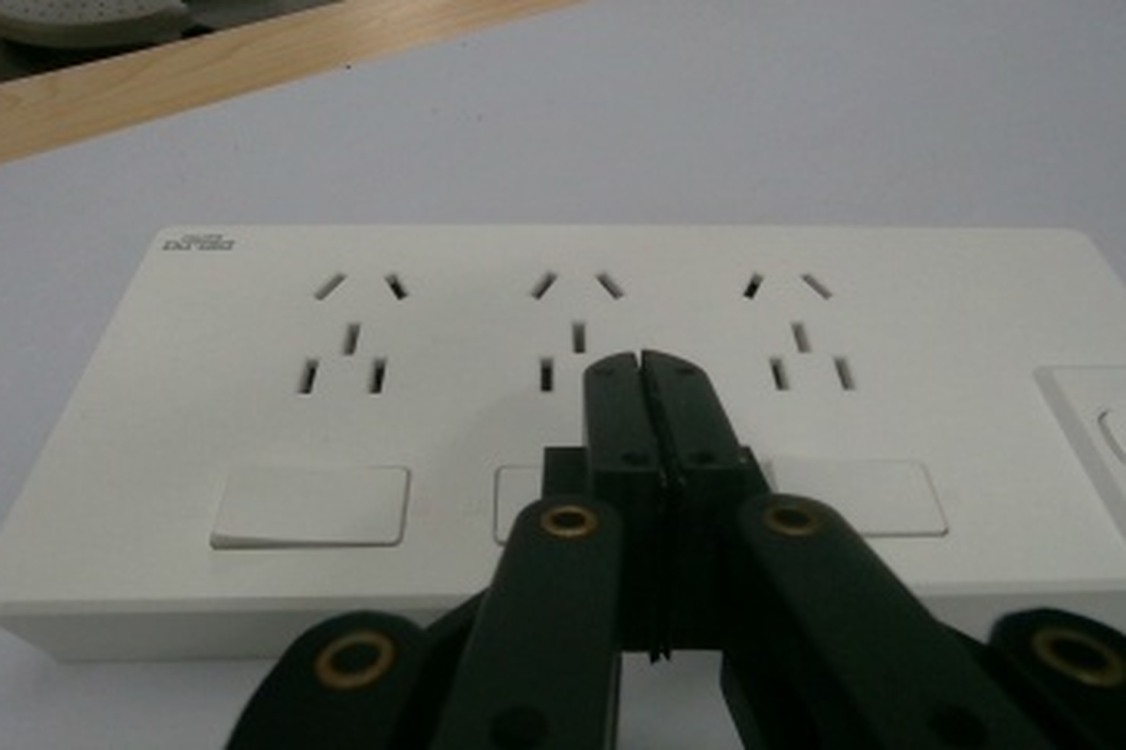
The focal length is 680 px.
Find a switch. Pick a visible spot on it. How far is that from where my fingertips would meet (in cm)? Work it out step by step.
Where the fingertips would meet: at (627, 420), depth ≈ 11.4 cm
Switch: at (286, 507), depth ≈ 10.7 cm
Ahead = object depth − fingertip depth = 10.7 − 11.4 = -0.7 cm
Right of the fingertips ≈ -5.5 cm
Down from the fingertips ≈ 1.4 cm
Total distance = √(ahead² + right² + down²) = √((-0.7)² + (-5.5)² + 1.4²) = 5.7 cm
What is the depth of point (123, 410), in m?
0.118
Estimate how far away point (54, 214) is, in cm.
18.6
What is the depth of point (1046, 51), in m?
0.258
